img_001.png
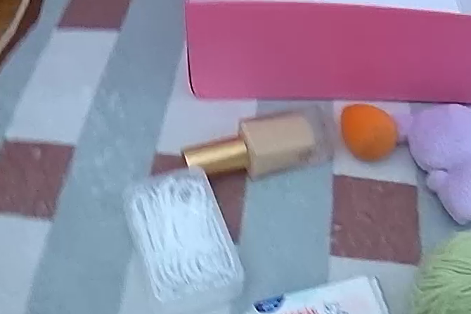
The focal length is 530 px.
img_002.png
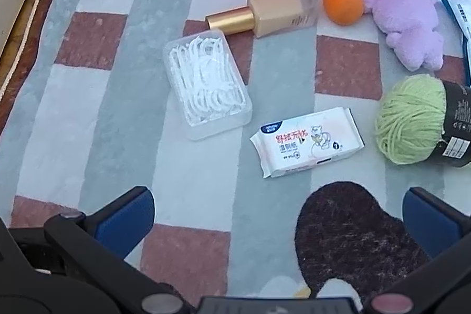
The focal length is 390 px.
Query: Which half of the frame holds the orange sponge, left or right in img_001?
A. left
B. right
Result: B
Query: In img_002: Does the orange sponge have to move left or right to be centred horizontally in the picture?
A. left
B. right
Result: A
